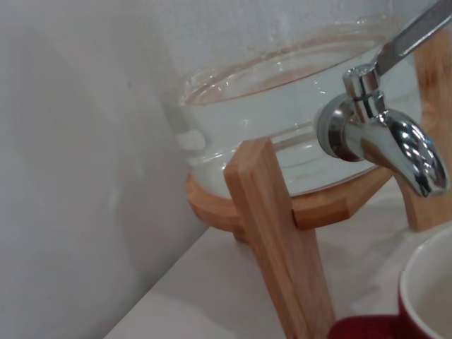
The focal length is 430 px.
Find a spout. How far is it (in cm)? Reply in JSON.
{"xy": [391, 140], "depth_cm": 17.4}
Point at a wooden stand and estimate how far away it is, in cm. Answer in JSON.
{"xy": [277, 222], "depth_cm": 19.5}
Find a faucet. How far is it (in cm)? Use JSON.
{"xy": [358, 128], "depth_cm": 18.5}
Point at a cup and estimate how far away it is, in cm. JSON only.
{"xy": [426, 280], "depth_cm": 17.9}
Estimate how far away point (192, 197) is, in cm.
26.7
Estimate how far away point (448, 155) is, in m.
0.306
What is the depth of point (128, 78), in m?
0.366
